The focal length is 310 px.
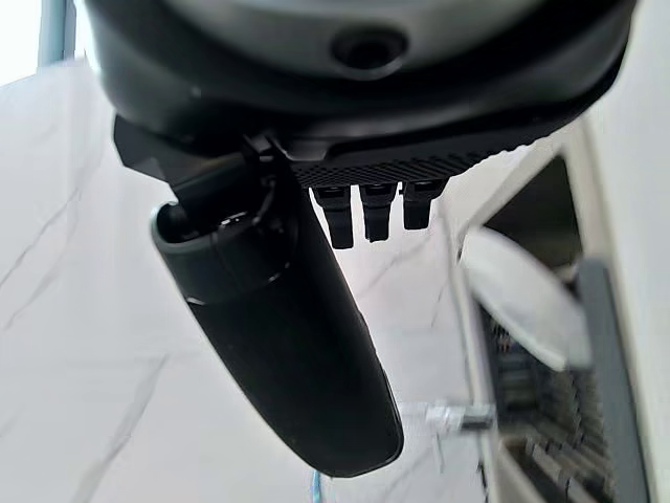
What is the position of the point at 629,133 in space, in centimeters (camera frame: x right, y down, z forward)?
(14.1, -6.2, 15.0)

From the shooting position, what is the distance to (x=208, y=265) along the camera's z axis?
5.2 cm

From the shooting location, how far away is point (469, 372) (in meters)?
0.586

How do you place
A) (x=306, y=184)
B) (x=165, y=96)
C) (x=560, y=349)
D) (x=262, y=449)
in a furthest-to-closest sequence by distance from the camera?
(x=262, y=449) > (x=560, y=349) > (x=306, y=184) > (x=165, y=96)

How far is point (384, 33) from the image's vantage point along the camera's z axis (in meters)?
0.040

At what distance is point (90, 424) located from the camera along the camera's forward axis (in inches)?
23.79

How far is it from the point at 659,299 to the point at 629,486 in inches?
4.49

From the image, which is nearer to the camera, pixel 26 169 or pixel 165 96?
pixel 165 96

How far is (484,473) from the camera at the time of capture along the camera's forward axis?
1.831ft

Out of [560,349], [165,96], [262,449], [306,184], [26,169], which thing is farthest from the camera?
[26,169]

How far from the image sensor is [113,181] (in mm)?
678

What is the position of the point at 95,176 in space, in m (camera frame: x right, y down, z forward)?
(-0.516, -0.189, 0.684)

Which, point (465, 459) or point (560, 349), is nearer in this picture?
point (560, 349)

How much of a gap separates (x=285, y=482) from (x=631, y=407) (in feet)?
1.788

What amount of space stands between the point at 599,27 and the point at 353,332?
2.35 inches

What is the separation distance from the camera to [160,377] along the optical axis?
60.4 centimetres

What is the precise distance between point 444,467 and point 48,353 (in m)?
0.797

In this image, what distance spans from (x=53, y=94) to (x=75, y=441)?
75.5cm

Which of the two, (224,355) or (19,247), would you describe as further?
(19,247)

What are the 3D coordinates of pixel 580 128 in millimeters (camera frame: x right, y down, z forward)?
(145, -79, 185)

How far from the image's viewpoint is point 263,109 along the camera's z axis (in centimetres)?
4.6

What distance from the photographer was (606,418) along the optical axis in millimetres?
187

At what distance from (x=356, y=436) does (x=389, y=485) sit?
63.7 centimetres
